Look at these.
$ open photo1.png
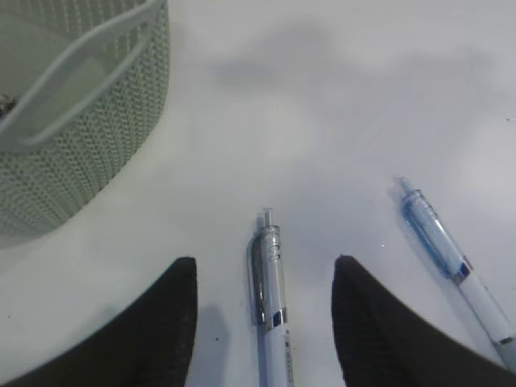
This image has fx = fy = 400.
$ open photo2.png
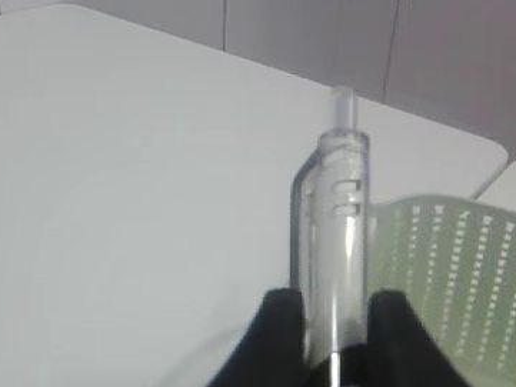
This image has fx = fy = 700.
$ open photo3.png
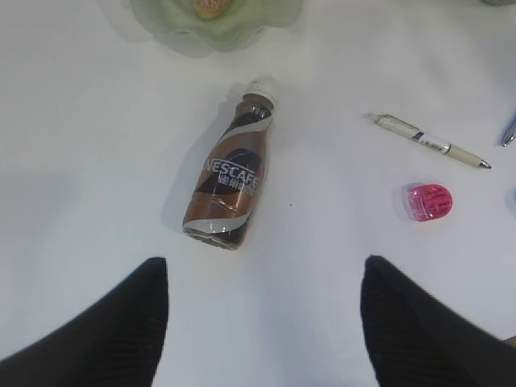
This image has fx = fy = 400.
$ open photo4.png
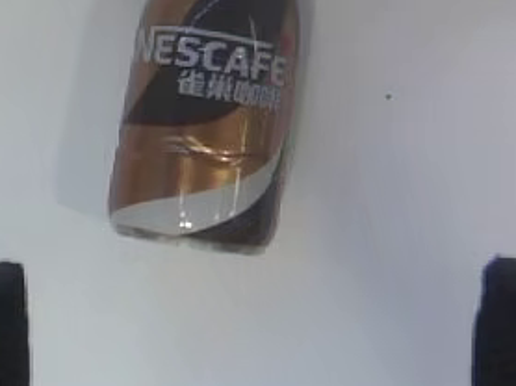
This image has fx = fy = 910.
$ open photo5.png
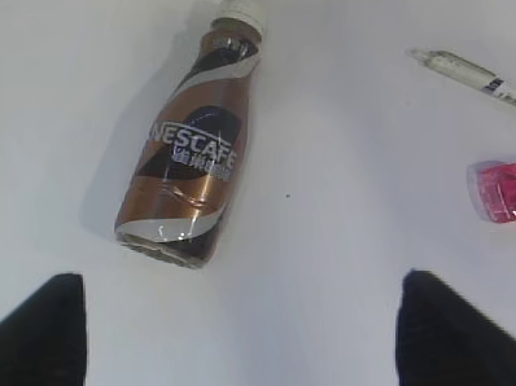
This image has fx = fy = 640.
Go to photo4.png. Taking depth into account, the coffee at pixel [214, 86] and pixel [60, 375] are 13 centimetres apart.
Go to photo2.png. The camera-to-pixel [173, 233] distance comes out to 47 centimetres.
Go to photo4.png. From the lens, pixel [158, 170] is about 29 centimetres away.
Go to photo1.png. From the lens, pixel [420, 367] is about 7 centimetres away.
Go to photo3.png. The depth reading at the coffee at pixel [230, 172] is 35 centimetres.
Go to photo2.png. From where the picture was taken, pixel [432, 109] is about 174 centimetres away.
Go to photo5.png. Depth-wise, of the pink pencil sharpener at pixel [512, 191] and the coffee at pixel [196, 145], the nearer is the coffee.
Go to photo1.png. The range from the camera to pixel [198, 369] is 18 centimetres.
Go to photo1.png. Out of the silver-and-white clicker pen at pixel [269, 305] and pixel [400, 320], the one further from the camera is the silver-and-white clicker pen at pixel [269, 305].
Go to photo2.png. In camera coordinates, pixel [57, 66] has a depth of 73 centimetres.
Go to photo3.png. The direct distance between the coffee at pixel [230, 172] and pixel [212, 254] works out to 9 centimetres.
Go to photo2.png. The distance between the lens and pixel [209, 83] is 71 centimetres.
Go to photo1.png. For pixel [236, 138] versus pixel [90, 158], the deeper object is pixel [236, 138].
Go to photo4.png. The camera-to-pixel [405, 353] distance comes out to 36 centimetres.
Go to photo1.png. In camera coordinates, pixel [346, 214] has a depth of 22 centimetres.
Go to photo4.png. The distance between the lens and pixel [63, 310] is 35 centimetres.
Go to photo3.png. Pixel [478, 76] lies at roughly 47 centimetres from the camera.
